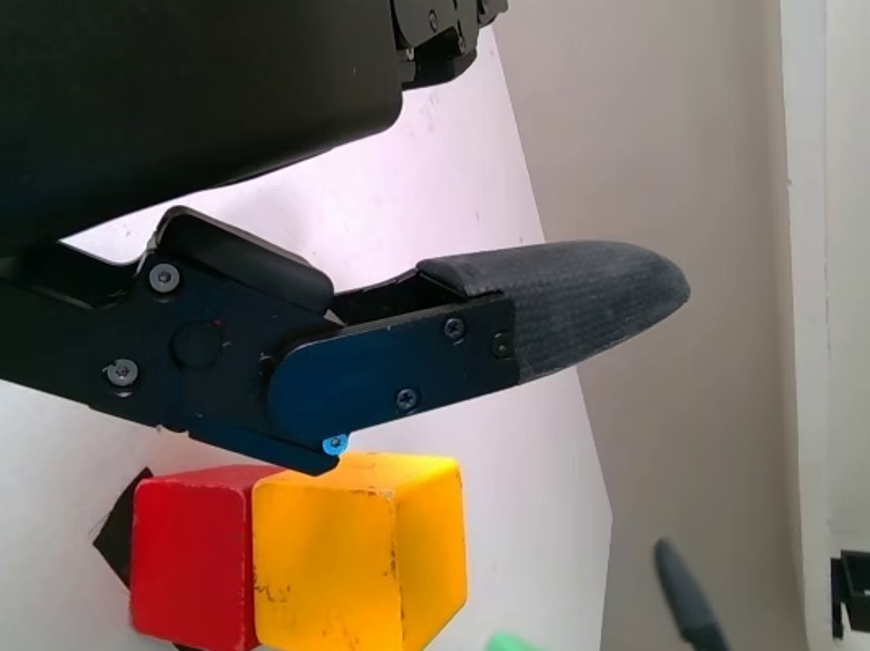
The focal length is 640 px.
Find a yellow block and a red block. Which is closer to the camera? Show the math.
Yellow block: pixel (360, 578), depth ≈ 16.9 cm
Red block: pixel (191, 529), depth ≈ 18.9 cm
Comparison: 16.9 < 18.9
Answer: yellow block
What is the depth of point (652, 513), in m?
0.781
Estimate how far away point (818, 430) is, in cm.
58.0
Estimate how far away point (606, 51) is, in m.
0.560
